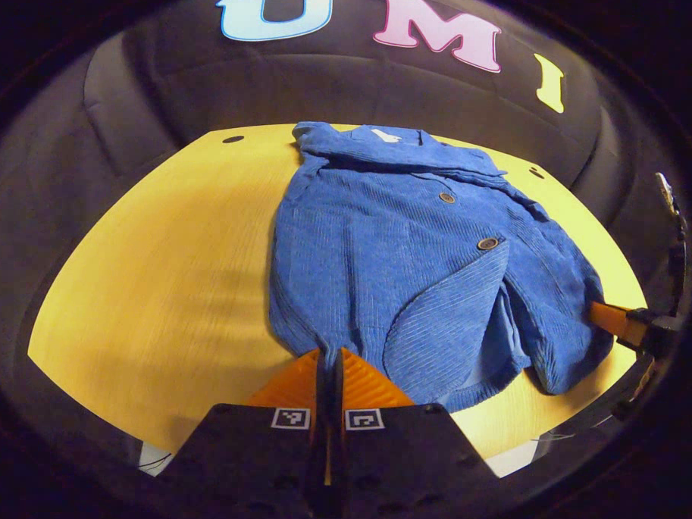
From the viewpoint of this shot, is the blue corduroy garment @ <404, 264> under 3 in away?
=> no
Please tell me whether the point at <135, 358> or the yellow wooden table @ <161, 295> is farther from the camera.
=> the yellow wooden table @ <161, 295>
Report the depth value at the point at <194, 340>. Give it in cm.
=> 15.0 cm
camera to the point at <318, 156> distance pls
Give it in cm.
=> 33.3 cm
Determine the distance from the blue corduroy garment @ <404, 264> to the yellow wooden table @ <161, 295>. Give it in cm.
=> 22.8 cm
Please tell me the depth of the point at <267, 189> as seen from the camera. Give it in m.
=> 0.303 m
